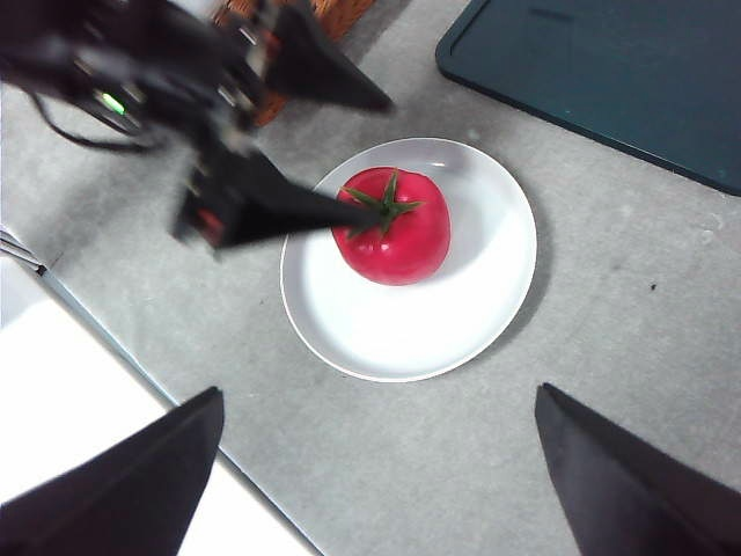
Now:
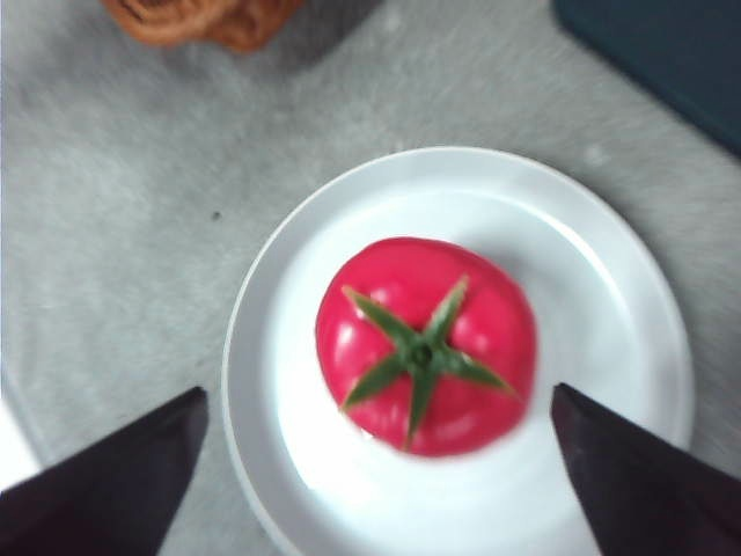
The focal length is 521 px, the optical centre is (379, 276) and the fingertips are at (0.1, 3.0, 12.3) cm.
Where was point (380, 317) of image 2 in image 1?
[363, 199]
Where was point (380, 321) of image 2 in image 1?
[363, 200]
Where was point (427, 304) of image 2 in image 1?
[382, 184]
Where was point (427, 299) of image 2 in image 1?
[382, 182]
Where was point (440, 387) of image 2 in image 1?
[394, 221]
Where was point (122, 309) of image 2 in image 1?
[204, 285]
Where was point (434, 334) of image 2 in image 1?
[387, 198]
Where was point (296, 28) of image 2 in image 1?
[292, 105]
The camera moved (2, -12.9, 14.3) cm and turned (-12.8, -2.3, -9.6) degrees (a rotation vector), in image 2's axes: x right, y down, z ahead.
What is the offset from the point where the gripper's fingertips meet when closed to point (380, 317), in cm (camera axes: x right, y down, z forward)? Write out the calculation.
In image 1: (363, 199)
Lens distortion: small
Corrected for the turn = (363, 199) rotated by (12.8, 2.3, 9.6) degrees = (408, 74)
Parallax in y = 74 - 317 = -243 px
Pixels from centre = 74 - 276 = -202 px
Depth = (focal length * move down - pixels from centre * move ahead) / parallax = (521 * (-12.9) - (-202) * 14.3) / (-243) = (-6720.9 - (-2888.6)) / (-243) = -3832.3 / (-243) = 15.8 cm
Right of the camera = (x - centre x) * depth / focal length = (380 - 379) * 15.8 / 521 = 0.0 cm
Down from the camera = (y - centre y) * depth / focal length = (317 - 276) * 15.8 / 521 = 1.2 cm
Offset = (right, down, depth) - fingertips = (0.0, 1.2, 15.8) - (0.1, 3.0, 12.3) = (-0.1, -1.8, 3.5) cm
Would closing now pinch that exact spot? no
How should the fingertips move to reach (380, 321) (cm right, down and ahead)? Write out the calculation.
In image 1: (363, 200)
Lens distortion: small
Corrected for the turn = (363, 200) rotated by (12.8, 2.3, 9.6) degrees = (407, 76)
Parallax in y = 76 - 321 = -245 px
Pixels from centre = 76 - 276 = -200 px
Depth = (focal length * move down - pixels from centre * move ahead) / parallax = (521 * (-12.9) - (-200) * 14.3) / (-245) = (-6720.9 - (-2860)) / (-245) = -3860.9 / (-245) = 15.8 cm
Right of the camera = (x - centre x) * depth / focal length = (380 - 379) * 15.8 / 521 = 0.0 cm
Down from the camera = (y - centre y) * depth / focal length = (321 - 276) * 15.8 / 521 = 1.4 cm
Offset = (right, down, depth) - fingertips = (0.0, 1.4, 15.8) - (0.1, 3.0, 12.3) = (-0.1, -1.6, 3.5) cm
Would closing now pinch that exact spot? no
